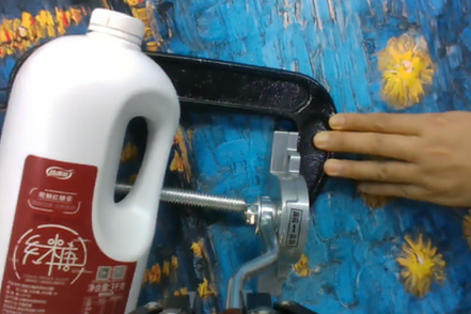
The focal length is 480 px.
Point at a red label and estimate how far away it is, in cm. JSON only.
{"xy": [65, 288], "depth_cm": 33.3}
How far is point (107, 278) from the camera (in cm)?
34.8
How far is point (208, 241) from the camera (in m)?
0.45
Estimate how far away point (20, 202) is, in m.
0.32
